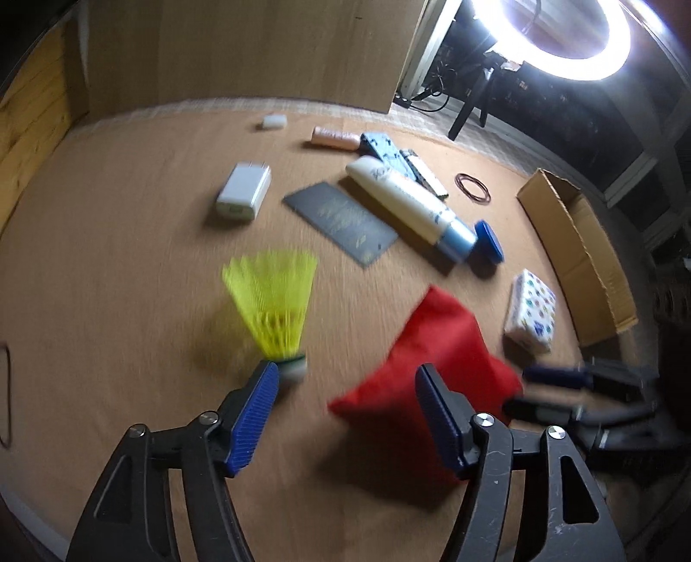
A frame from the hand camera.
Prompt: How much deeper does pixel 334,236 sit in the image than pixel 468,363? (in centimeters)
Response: 7.6 centimetres

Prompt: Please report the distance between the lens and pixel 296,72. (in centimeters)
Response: 28.0 centimetres

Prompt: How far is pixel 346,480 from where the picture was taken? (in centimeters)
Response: 14.4 centimetres

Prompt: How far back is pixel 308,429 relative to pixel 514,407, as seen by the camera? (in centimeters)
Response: 3.5 centimetres

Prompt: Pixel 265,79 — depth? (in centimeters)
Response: 28.2 centimetres

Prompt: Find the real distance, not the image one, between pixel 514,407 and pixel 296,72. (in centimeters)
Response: 45.0 centimetres

